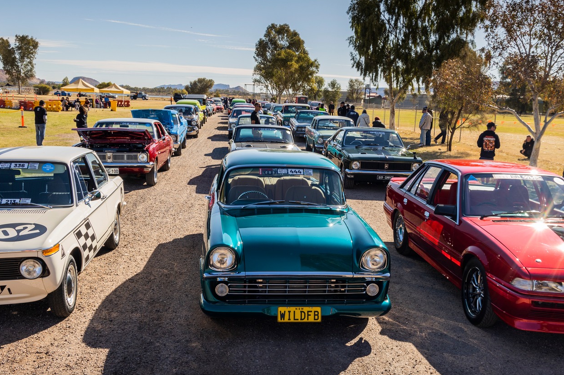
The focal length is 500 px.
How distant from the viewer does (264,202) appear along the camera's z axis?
5887 millimetres

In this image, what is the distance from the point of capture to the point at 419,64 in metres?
26.2

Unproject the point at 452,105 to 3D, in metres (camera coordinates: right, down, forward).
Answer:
(6.84, -3.30, 19.96)

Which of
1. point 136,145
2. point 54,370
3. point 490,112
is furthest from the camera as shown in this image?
point 490,112

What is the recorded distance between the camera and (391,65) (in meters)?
28.1

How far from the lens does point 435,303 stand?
5.91 metres

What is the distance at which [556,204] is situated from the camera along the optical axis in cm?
607

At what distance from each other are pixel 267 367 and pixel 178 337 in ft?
3.33

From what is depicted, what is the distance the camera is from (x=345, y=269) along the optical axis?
471 centimetres

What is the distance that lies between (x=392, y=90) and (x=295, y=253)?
1026 inches

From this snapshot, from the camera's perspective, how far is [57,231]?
5078 mm

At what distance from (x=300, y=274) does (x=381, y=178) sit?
28.1 ft

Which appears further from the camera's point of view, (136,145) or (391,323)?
(136,145)

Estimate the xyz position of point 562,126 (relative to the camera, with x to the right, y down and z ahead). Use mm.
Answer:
(31371, -6830, 55642)

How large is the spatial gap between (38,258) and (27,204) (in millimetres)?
1298

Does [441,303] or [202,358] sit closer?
[202,358]

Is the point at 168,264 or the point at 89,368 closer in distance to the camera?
the point at 89,368

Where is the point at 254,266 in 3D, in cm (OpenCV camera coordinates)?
(-26, 74, 466)

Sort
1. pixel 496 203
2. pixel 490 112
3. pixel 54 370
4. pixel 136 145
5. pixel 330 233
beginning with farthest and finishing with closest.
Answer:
pixel 490 112
pixel 136 145
pixel 496 203
pixel 330 233
pixel 54 370

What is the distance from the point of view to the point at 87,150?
7.13 metres

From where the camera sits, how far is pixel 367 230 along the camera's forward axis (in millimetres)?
5335

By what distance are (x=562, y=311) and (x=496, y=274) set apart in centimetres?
66

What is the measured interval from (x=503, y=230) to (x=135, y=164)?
29.4ft
